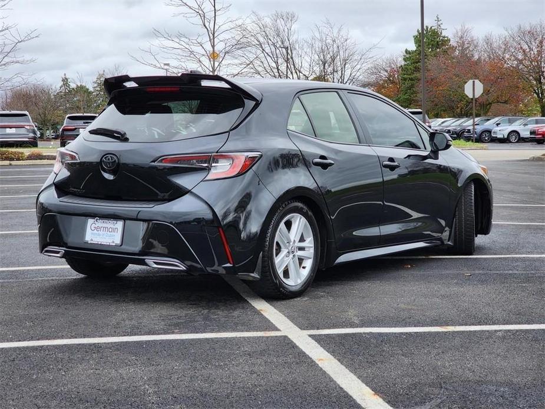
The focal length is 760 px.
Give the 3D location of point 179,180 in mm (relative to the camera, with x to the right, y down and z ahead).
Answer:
(-592, -156, 4824)

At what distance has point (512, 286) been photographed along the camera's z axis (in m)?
5.74

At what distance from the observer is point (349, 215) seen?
5723 millimetres

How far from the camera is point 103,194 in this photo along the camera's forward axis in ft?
16.7

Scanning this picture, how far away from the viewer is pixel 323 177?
546cm

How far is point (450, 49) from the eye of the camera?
6775cm

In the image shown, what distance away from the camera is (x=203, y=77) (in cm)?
507

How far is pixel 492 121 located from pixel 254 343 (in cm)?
4070

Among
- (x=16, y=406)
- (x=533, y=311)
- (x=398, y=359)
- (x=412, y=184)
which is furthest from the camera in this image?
(x=412, y=184)

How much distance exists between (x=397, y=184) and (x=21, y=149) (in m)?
24.4

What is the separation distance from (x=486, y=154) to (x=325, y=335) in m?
24.9

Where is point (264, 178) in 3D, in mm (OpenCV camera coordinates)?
(-50, -172, 4969)

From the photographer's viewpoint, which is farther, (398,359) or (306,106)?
(306,106)

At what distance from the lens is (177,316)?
15.8ft

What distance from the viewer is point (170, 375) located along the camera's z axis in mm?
3666

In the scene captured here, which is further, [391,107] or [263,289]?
[391,107]

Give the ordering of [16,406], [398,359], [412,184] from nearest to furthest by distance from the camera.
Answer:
[16,406] < [398,359] < [412,184]

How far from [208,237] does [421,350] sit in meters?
1.51

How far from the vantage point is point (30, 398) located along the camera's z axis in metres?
3.36

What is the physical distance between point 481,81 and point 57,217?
185ft

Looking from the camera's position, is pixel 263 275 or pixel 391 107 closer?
pixel 263 275

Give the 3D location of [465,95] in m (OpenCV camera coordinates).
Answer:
(15.71, -8.91, 61.81)

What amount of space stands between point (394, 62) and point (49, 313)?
245 ft
